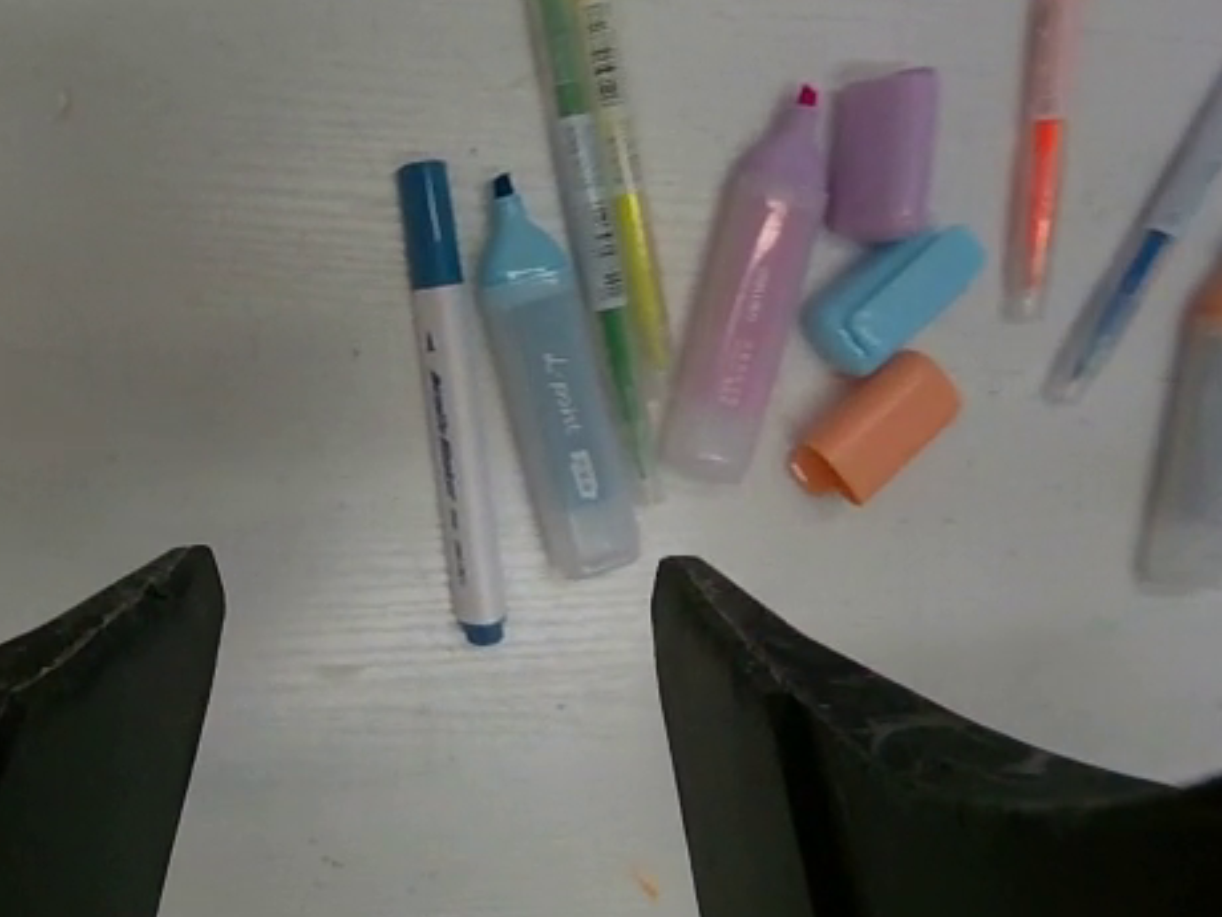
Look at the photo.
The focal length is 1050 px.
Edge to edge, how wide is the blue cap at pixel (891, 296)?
Around 1.0 inches across.

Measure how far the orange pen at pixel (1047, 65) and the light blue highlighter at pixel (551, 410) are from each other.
My estimate is 6.4 inches.

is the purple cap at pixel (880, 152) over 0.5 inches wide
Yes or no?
yes

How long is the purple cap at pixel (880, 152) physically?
I'd put the purple cap at pixel (880, 152) at 1.6 inches.

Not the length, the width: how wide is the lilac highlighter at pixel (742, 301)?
1.0 inches

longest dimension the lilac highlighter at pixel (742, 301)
4.2 inches or so.

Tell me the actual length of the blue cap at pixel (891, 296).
Roughly 1.9 inches at its longest.

